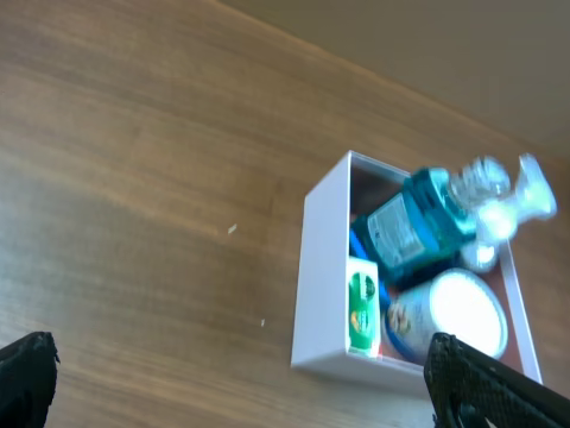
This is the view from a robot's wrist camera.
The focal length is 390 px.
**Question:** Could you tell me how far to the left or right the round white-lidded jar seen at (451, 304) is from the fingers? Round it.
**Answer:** 19 cm to the right.

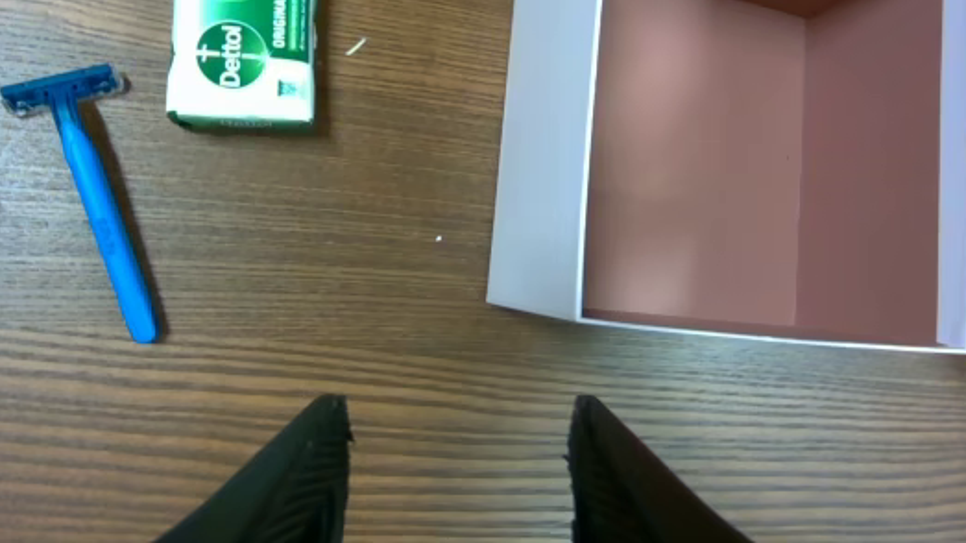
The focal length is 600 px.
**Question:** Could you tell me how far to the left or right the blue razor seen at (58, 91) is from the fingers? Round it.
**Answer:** 16 cm to the left.

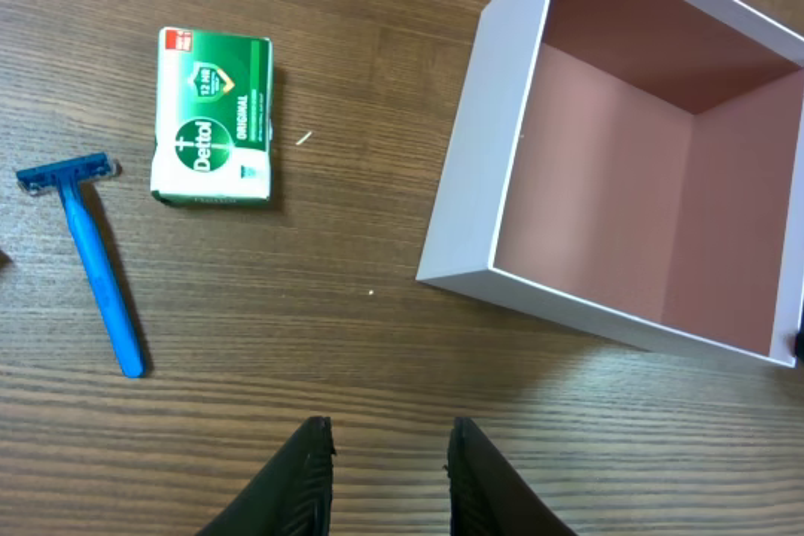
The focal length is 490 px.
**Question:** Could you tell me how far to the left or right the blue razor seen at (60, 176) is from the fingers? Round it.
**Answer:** 16 cm to the left.

